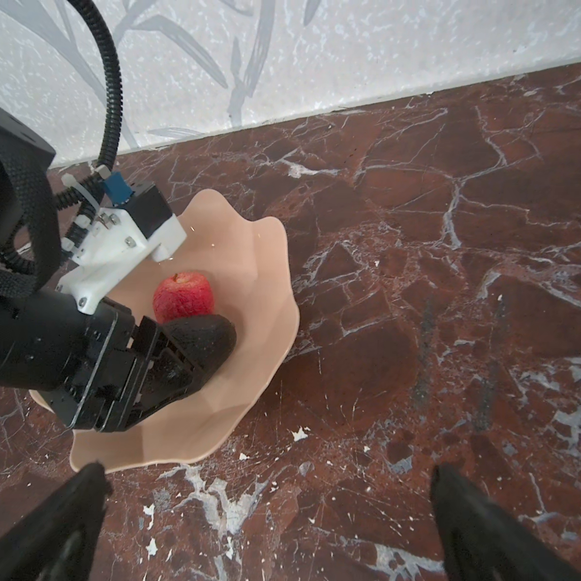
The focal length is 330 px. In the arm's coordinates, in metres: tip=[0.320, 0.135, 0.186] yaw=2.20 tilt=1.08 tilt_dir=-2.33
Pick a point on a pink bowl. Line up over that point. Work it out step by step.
Pink bowl: at (259, 301)
Spot straight below the gripper: (338, 505)
Offset right in the image ≈ -0.051 m
Offset up in the image ≈ 0.154 m
Image right, in the arm's axes = (cos(yaw), sin(yaw)) = (cos(2.20), sin(2.20)) = (-0.589, 0.808)
Image up, in the arm's axes = (-sin(yaw), cos(yaw)) = (-0.808, -0.589)
Move = offset right × image right + offset up × image up = -0.051 × (-0.589, 0.808) + 0.154 × (-0.808, -0.589) = (-0.094, -0.132) m
Target = tip + move = (0.320, 0.135) + (-0.094, -0.132) = (0.226, 0.003) m
Distance to move = √((-0.094)² + (-0.132)²) = 0.162 m
Lined up before the move (within 0.02 m)? 0.162 ≥ 0.02, so no
